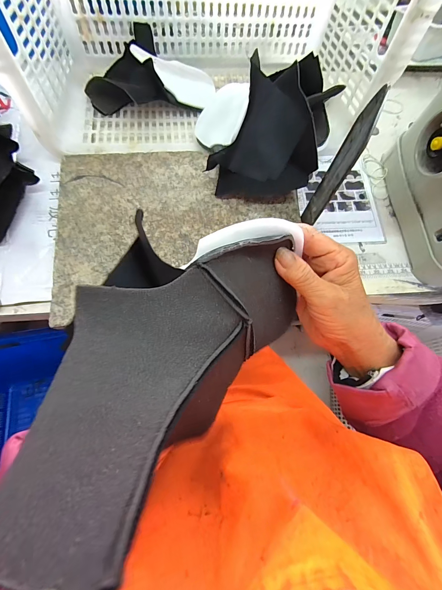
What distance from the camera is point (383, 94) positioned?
0.266m

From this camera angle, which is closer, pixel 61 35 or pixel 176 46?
pixel 61 35

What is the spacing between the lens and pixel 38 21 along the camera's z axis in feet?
1.375

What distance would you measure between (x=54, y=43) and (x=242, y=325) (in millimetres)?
600

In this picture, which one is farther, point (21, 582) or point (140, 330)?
point (140, 330)

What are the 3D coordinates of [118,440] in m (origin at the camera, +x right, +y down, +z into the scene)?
(-0.053, 0.075, 0.140)

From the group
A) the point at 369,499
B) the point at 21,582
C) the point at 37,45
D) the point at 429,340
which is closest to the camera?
the point at 21,582

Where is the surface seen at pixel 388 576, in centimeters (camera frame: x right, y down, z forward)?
(9.0, 15.0, 14.5)

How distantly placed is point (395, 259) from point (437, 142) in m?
0.194

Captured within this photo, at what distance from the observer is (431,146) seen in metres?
0.347

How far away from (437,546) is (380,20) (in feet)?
2.074

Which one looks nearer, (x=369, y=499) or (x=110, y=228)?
(x=369, y=499)

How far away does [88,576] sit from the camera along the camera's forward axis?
89 mm

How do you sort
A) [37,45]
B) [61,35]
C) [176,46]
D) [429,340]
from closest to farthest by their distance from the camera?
[37,45] < [61,35] < [176,46] < [429,340]

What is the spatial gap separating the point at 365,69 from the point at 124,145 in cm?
43.4

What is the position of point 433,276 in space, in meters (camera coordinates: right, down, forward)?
(0.357, -0.031, 0.457)

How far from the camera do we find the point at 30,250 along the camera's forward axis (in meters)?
0.435

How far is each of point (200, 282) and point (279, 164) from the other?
316 mm

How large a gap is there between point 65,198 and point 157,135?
20.8 cm

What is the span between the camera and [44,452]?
0.457ft

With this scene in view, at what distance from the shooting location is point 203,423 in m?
0.228

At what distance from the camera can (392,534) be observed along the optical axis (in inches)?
6.31

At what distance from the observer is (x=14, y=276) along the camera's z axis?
421 mm
